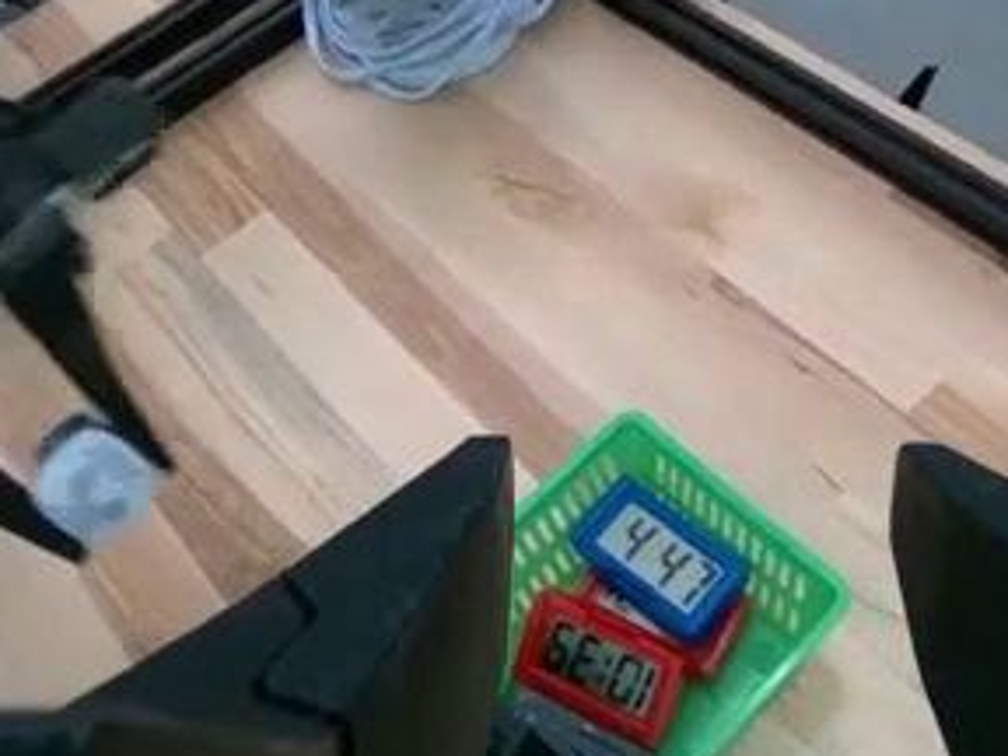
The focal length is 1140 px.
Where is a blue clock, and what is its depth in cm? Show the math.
Pixel: (663, 561)
Opposite edges: (593, 509), (727, 612)
Size in the image = √((727 − 593)² + (612 − 509)²) = 169 px
Real size ≈ 6.4 cm
Depth = focal length × real size / size in the image = 1140 × 6.4 / 169 = 43.2 cm
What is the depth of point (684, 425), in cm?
50.1
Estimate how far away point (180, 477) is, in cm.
52.2
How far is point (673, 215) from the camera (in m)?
0.572
